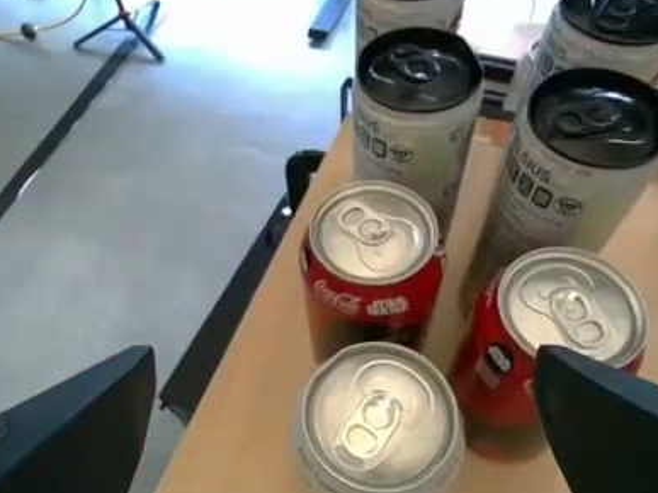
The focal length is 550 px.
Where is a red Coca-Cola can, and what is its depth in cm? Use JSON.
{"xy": [371, 259], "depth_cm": 22.6}
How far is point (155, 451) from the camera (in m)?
1.244
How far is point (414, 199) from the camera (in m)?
0.238
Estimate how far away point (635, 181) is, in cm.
20.5
